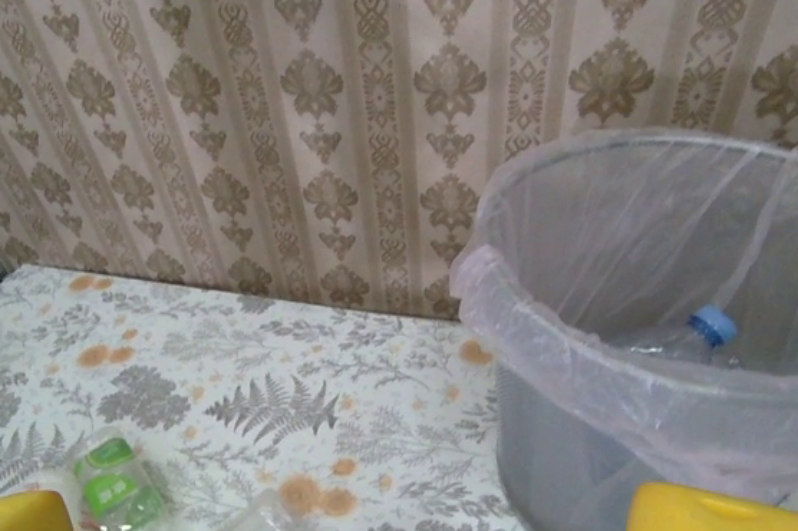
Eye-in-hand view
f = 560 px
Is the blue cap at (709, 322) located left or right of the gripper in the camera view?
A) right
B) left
A) right
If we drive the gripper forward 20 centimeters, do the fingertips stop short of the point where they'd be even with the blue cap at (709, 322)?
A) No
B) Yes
B) Yes
